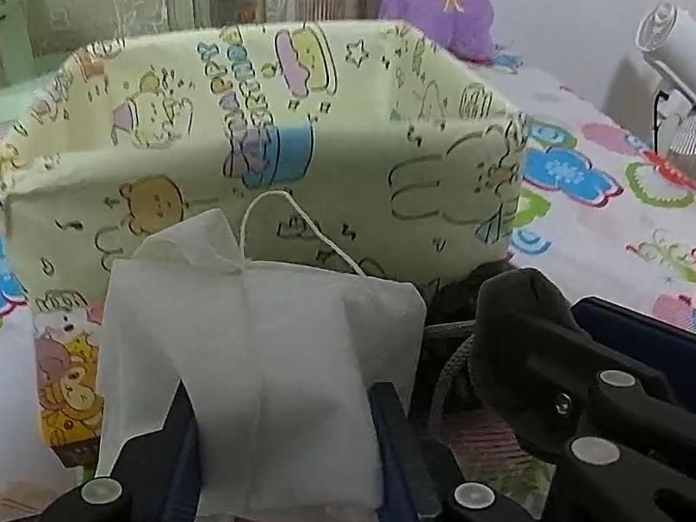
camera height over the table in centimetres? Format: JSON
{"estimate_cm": 17.1}
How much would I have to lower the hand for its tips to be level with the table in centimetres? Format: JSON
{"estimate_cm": 6.3}
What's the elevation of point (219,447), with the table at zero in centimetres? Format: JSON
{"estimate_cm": 7.7}
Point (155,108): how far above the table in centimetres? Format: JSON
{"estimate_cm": 5.8}
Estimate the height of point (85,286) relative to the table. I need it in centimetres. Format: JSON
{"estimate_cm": 5.0}
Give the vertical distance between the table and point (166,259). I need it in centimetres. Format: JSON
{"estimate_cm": 9.1}
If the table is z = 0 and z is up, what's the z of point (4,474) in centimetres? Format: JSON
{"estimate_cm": 0.0}
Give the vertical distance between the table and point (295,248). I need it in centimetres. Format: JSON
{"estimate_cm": 5.4}
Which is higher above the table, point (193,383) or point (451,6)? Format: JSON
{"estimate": "point (193,383)"}
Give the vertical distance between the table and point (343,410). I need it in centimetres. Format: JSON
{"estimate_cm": 8.0}
